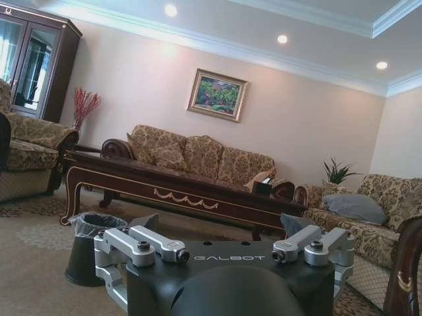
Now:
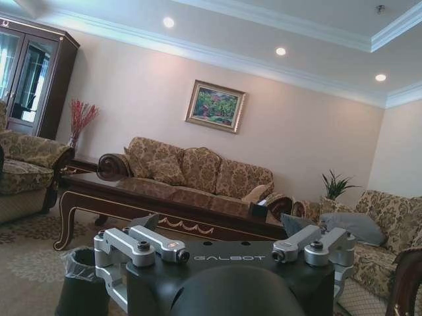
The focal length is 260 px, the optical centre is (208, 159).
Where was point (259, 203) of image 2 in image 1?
[263, 181]
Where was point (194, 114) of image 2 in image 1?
[196, 103]
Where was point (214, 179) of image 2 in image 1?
[216, 166]
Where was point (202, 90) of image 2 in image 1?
[204, 79]
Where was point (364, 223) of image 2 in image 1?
[366, 203]
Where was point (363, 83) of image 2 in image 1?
[364, 72]
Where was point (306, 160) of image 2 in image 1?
[307, 148]
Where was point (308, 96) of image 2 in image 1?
[310, 85]
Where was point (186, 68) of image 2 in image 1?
[188, 57]
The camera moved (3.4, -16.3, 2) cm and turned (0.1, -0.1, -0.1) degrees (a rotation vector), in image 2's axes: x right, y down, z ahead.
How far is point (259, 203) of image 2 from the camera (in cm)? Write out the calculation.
Same point in image 1: (263, 181)
Lens distortion: small
With the camera's turn undone = (263, 181) rotated by (-0.1, 0.1, 0.1) degrees = (263, 182)
Shift in y = 182 - 203 = -21 px
Pixels from centre = 182 - 159 = 23 px
Depth = (focal length * move down - pixels from centre * move ahead) / shift = (260 * (-16.3) - 23 * 2) / (-21) = (-4238 - 46) / (-21) = -4284 / (-21) = 204.0 cm
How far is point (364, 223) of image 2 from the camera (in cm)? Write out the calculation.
Same point in image 1: (366, 203)
Lens distortion: small
With the camera's turn undone = (366, 203) rotated by (-0.1, 0.1, 0.1) degrees = (367, 204)
Shift in y = 204 - 223 = -19 px
Pixels from centre = 204 - 159 = 45 px
Depth = (focal length * move down - pixels from centre * move ahead) / shift = (260 * (-16.3) - 45 * 2) / (-19) = (-4238 - 90) / (-19) = -4328 / (-19) = 227.8 cm
